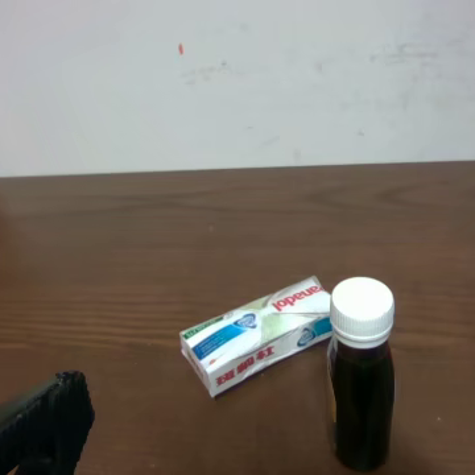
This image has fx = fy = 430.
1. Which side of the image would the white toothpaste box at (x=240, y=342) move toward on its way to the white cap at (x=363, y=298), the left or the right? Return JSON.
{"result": "right"}
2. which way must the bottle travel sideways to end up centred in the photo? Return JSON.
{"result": "left"}
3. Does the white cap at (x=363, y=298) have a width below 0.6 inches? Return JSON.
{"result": false}
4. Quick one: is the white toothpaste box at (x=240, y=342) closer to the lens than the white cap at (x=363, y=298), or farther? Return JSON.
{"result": "farther"}
